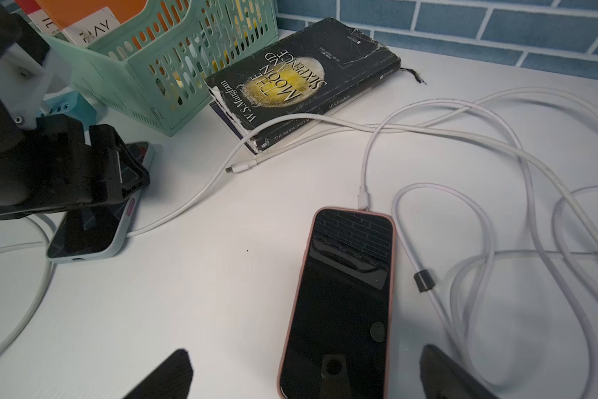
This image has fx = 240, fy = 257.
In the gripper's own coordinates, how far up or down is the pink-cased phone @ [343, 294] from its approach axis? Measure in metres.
Down 0.048 metres.

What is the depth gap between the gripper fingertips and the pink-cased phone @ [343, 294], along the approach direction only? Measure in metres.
0.084 metres.

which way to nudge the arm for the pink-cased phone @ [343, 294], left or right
Right.

